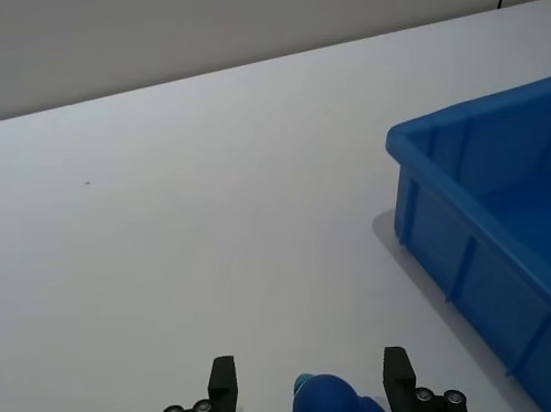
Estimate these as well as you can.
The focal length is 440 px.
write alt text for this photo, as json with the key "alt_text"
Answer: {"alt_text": "a blue plastic bin on a white surface, with two dark gripper fingers and a rounded blue object at the bottom edge"}
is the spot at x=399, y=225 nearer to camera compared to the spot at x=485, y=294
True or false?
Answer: false
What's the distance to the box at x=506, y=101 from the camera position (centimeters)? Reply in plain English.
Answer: Maybe 22.9 cm.
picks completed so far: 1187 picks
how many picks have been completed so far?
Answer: 1187 picks have been completed so far.
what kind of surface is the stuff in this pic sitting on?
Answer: it's a plain white, smooth-looking surface.
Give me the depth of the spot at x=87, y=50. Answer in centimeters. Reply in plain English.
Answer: Depth: 38.4 cm.
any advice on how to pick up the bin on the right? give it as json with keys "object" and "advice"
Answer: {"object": "blue bin", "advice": "grip it by the rim and keep it level so anything inside doesn't spill"}
